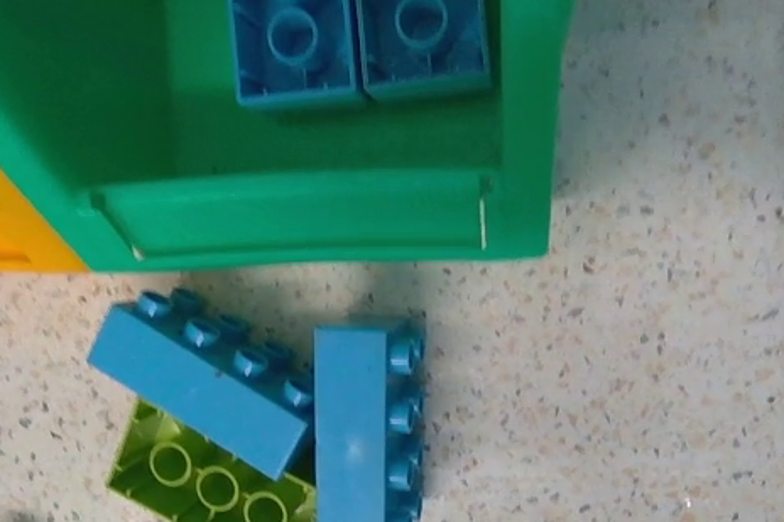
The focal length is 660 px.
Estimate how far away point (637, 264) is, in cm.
18.6
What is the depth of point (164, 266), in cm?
17.1
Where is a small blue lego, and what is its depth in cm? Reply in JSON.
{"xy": [293, 32], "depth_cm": 17.1}
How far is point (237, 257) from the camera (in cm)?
16.7
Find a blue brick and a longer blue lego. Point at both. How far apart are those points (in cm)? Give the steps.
Blue brick: at (419, 7), depth ≈ 16.5 cm
Longer blue lego: at (191, 362), depth ≈ 17.7 cm
Gap across the image ≈ 10.8 cm
Depth gap = 17.7 − 16.5 = 1.2 cm
Total distance = √(gap across the image² + depth gap²) = √(10.8² + 1.2²) = 10.9 cm
